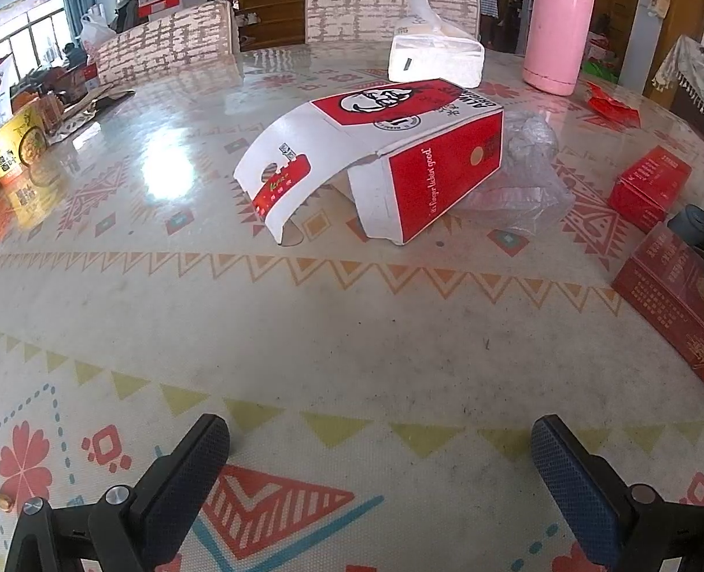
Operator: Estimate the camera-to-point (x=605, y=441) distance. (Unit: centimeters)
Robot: about 9.7 centimetres
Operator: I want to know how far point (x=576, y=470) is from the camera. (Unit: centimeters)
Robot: about 6.8 centimetres
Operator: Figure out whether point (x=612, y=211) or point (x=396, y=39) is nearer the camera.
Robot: point (x=612, y=211)
